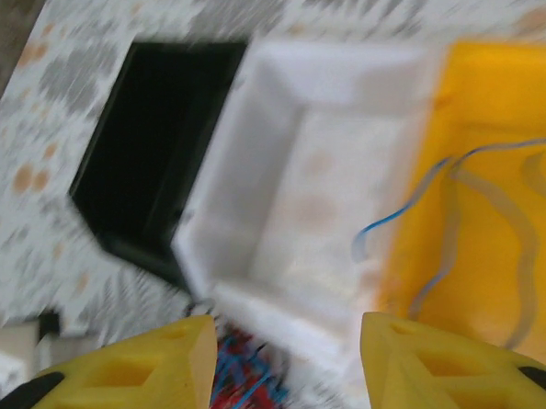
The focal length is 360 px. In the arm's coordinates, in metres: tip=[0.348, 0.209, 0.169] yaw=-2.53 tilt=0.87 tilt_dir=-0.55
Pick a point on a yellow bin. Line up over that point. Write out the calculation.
Yellow bin: at (539, 111)
Spot straight below the gripper: (391, 323)
Gap right in the image ≈ 0.097 m
Gap up in the image ≈ 0.105 m
Image right, in the arm's axes = (cos(yaw), sin(yaw)) = (cos(-2.53), sin(-2.53)) = (-0.819, -0.574)
Image up, in the arm's axes = (-sin(yaw), cos(yaw)) = (0.574, -0.819)
Move = gap right · image right + gap up · image up = 0.097 · (-0.819, -0.574) + 0.105 · (0.574, -0.819) = (-0.019, -0.142) m
New position = tip + move = (0.348, 0.209) + (-0.019, -0.142) = (0.329, 0.067) m
Length of the move = √((-0.019)² + (-0.142)²) = 0.143 m
Lined up before moving (within 0.02 m)? 0.143 ≥ 0.02, so no
